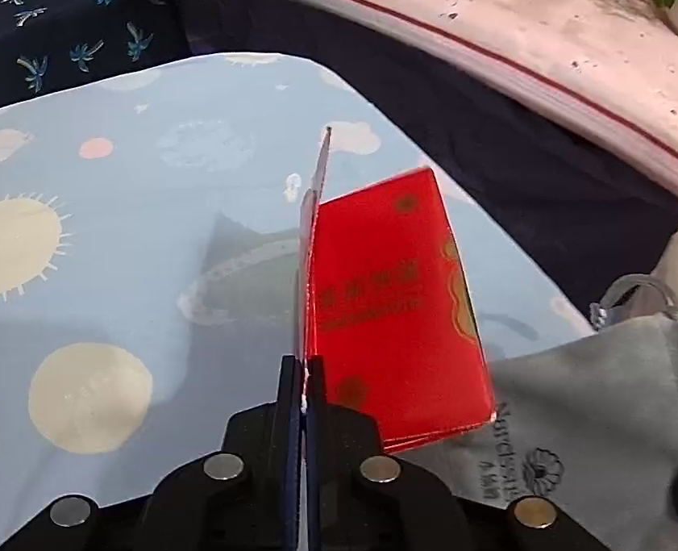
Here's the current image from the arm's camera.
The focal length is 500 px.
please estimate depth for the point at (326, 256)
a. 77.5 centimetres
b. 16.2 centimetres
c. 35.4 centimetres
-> b. 16.2 centimetres
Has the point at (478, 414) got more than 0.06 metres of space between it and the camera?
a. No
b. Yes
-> b. Yes
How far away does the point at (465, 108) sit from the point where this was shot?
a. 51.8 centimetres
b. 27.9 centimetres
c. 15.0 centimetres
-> a. 51.8 centimetres
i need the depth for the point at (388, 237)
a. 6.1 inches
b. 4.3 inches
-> a. 6.1 inches
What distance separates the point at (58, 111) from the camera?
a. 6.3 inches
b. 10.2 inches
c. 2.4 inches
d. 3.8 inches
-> b. 10.2 inches
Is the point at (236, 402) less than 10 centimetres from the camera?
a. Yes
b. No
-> b. No
